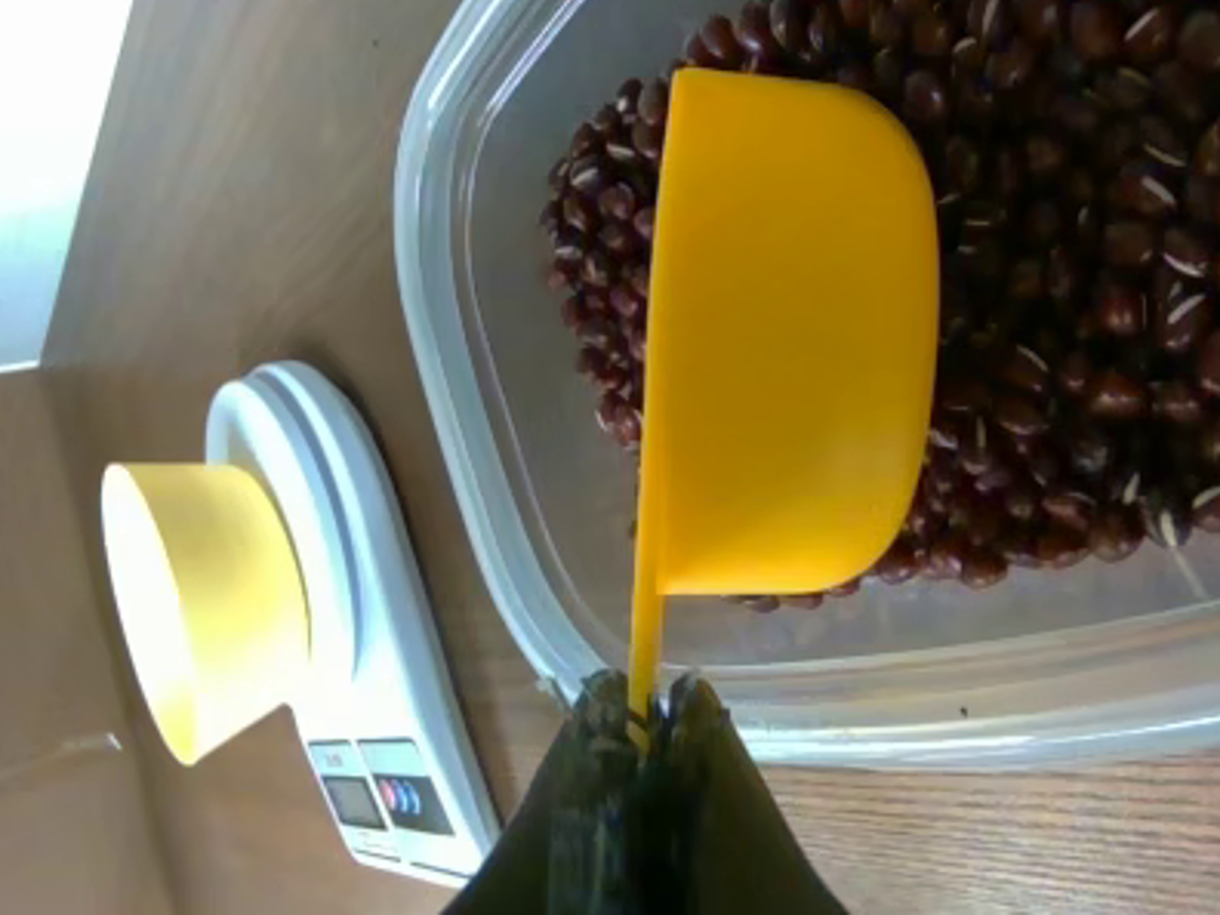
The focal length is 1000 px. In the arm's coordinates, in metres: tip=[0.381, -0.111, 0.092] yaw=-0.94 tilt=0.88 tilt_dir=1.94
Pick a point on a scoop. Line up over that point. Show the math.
Scoop: pixel (790, 331)
Where the gripper would land: (1008, 554)
Gap right in the picture ≈ -0.003 m
Gap up in the picture ≈ 0.036 m
Picture right, in the arm's axes = (cos(yaw), sin(yaw)) = (cos(-0.94), sin(-0.94)) = (0.590, -0.808)
Picture up, in the arm's axes = (-sin(yaw), cos(yaw)) = (0.808, 0.590)
Move = gap right × picture right + gap up × picture up = -0.003 × (0.590, -0.808) + 0.036 × (0.808, 0.590) = (0.027, 0.024) m
Goal = tip + move = (0.381, -0.111) + (0.027, 0.024) = (0.408, -0.087) m
Distance to move = √(0.027² + 0.024²) = 0.036 m
Lined up before moving (within 0.02 m)? 0.036 ≥ 0.02, so no
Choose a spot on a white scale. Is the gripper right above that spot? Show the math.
White scale: pixel (395, 765)
Where the gripper would land: (1008, 554)
Gap right in the picture ≈ -0.259 m
Gap up in the picture ≈ -0.185 m
Picture right, in the arm's axes = (cos(yaw), sin(yaw)) = (cos(-0.94), sin(-0.94)) = (0.590, -0.808)
Picture up, in the arm's axes = (-sin(yaw), cos(yaw)) = (0.808, 0.590)
Move = gap right × picture right + gap up × picture up = -0.259 × (0.590, -0.808) + (-0.185) × (0.808, 0.590) = (-0.302, 0.100) m
Goal = tip + move = (0.381, -0.111) + (-0.302, 0.100) = (0.079, -0.011) m
Distance to move = √((-0.302)² + 0.100²) = 0.318 m
Lined up (within 0.02 m)? 0.318 ≥ 0.02, so no
